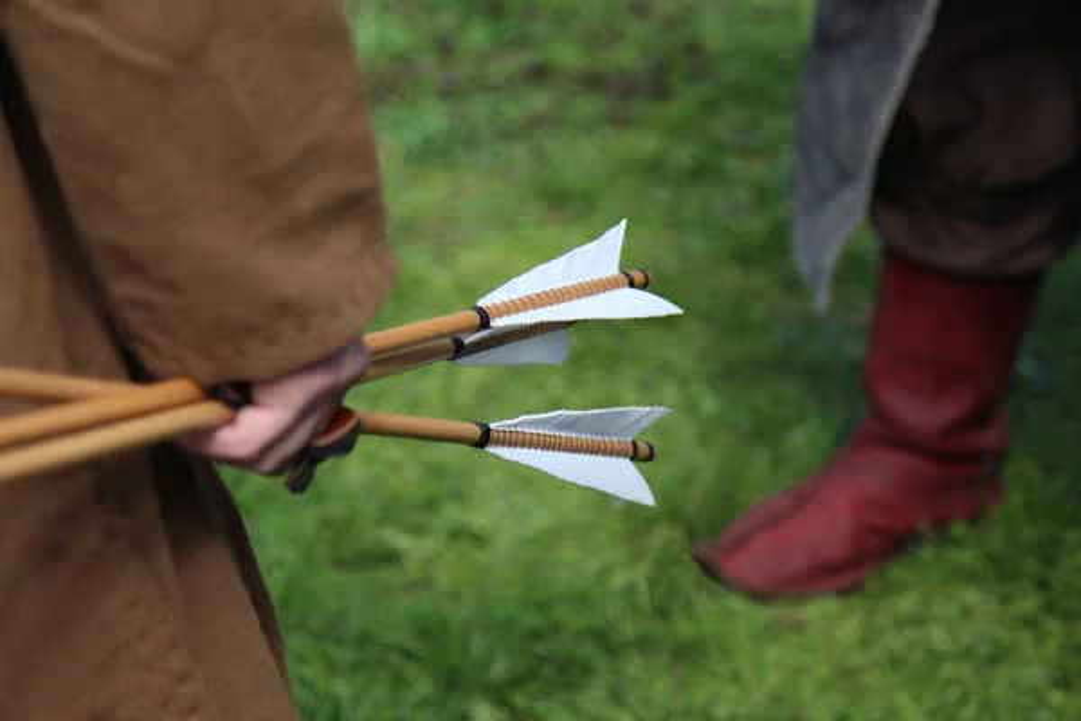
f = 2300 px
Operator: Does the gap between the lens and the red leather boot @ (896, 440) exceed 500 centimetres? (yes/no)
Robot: no
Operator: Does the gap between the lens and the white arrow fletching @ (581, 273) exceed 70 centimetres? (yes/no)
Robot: yes
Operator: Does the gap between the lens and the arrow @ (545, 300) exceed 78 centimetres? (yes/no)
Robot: yes
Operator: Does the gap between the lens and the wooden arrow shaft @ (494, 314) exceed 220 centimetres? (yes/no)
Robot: no
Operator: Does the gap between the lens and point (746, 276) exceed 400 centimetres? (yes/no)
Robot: no
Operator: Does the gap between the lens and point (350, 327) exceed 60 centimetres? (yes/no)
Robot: yes
